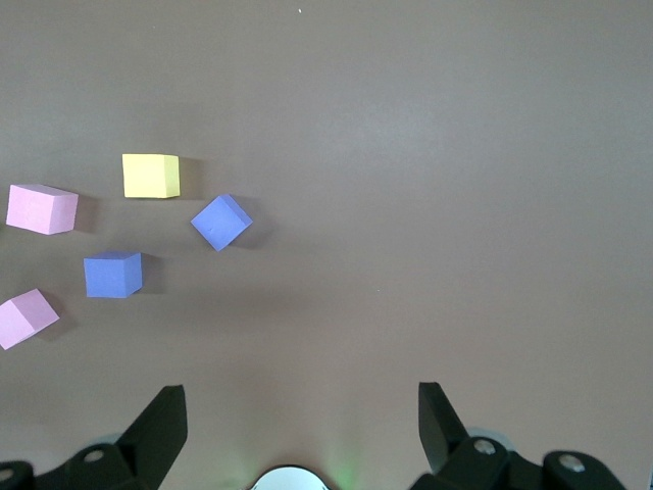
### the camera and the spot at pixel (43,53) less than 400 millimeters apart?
no

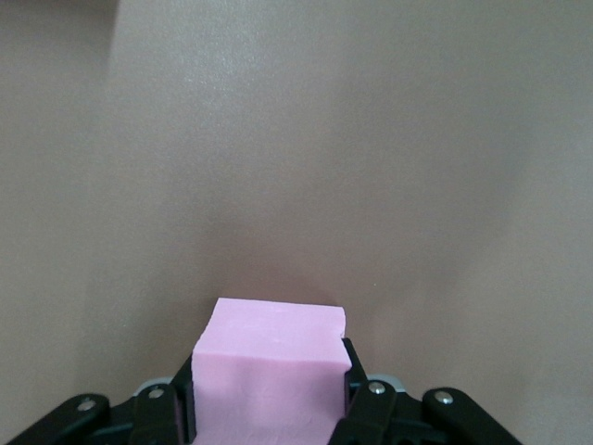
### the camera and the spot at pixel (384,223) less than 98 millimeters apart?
no

